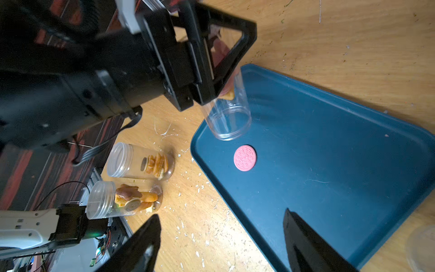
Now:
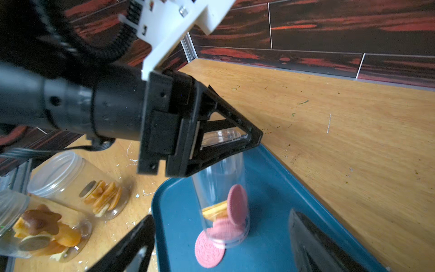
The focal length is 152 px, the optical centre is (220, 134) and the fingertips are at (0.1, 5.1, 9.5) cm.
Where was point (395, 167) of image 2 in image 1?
[392, 21]
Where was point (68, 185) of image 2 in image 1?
[130, 164]
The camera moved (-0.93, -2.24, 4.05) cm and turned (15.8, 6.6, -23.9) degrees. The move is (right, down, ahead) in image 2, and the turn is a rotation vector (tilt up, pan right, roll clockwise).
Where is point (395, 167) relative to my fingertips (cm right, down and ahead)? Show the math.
Match in image 1: (392, 21)
Lens distortion: small
Without the rotation = (392, 21) rotated by (-15.8, -6.6, 23.9) degrees = (362, 141)
Shift in x = 362 - 395 = -33 px
Pixels from centre = 362 - 220 = 142 px
Depth = (focal length · move right - pixels from centre · move ahead) / shift = (152 · (-0.93) - 142 · 4.05) / (-33) = (-141.36 - 575.1) / (-33) = -716.46 / (-33) = 21.7 cm
Right of the camera ≈ 25.1 cm
Down from the camera ≈ 4.4 cm
Offset = (right, down, depth) - fingertips = (25.1, 4.4, 21.7) - (0.1, 5.1, 9.5) = (25.0, -0.7, 12.2) cm
Between the fingers? no
